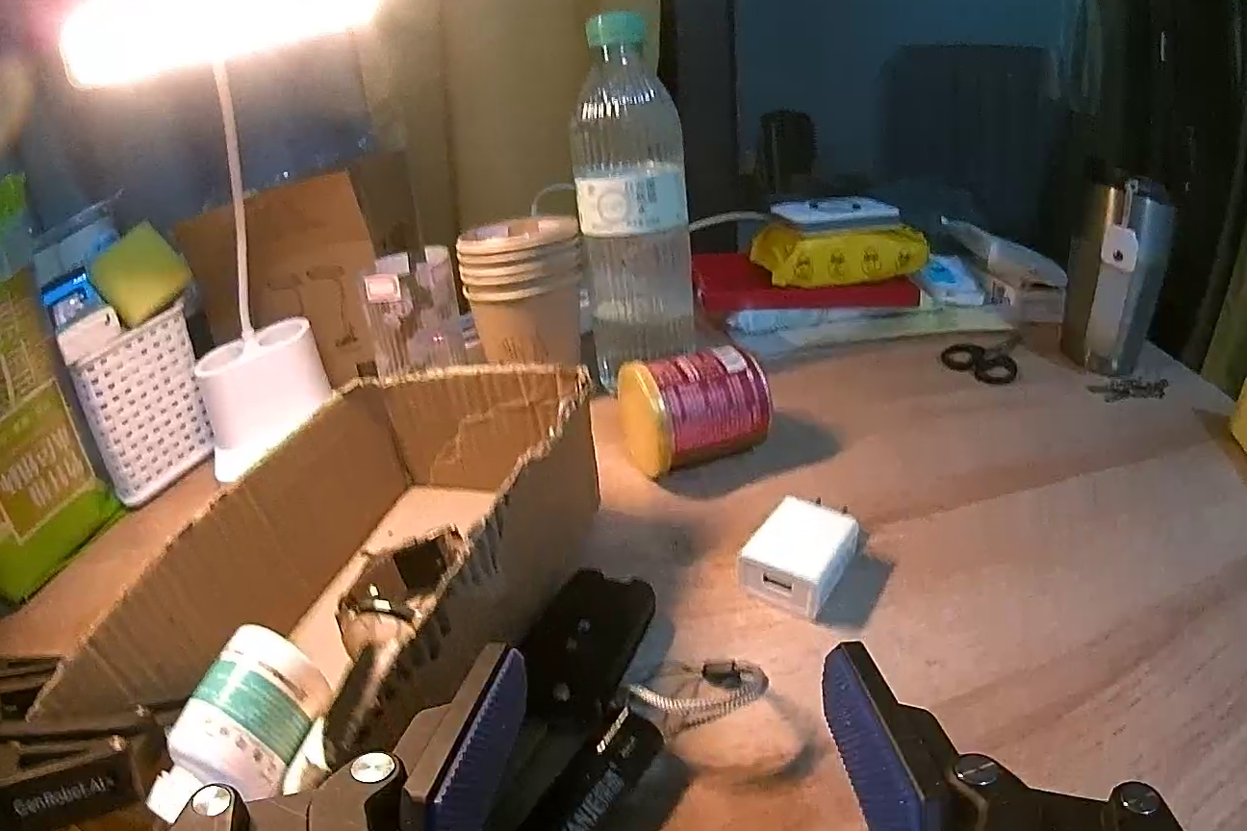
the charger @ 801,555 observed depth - 21.7cm
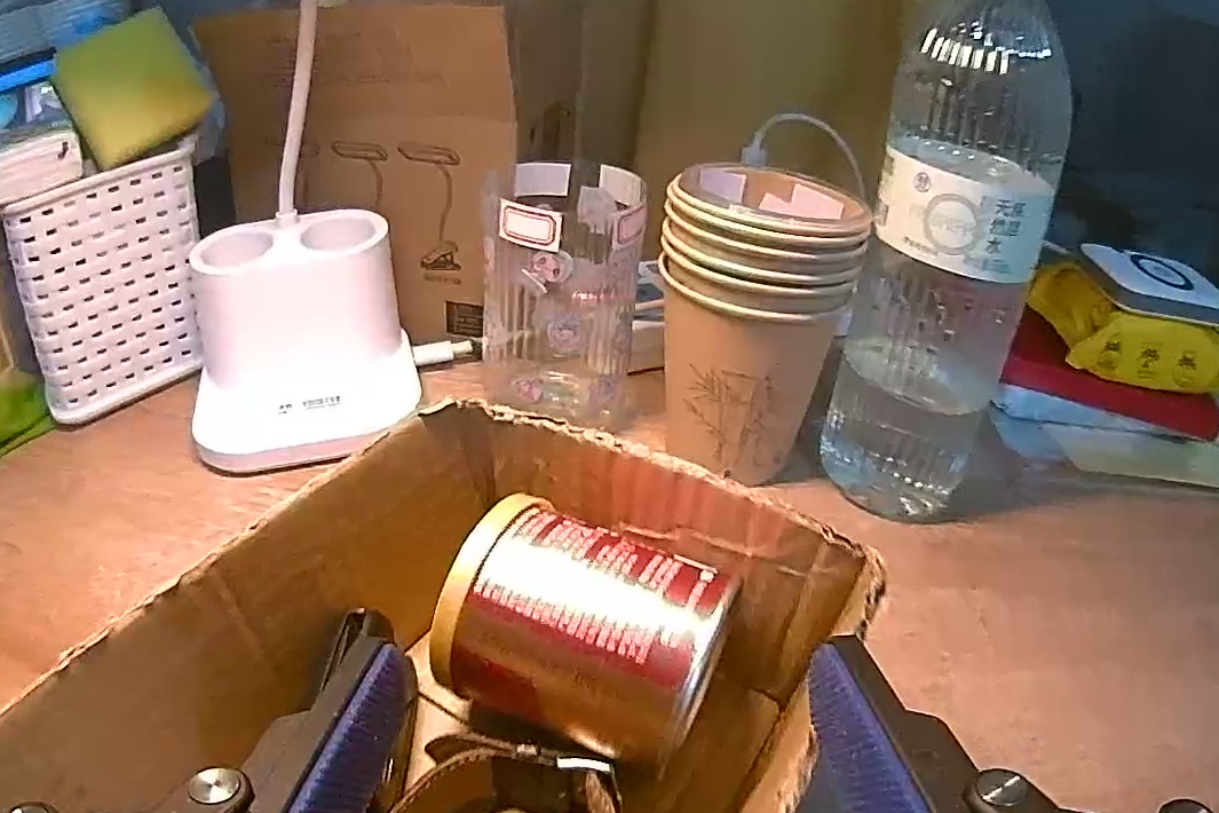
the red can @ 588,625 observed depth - 14.8cm
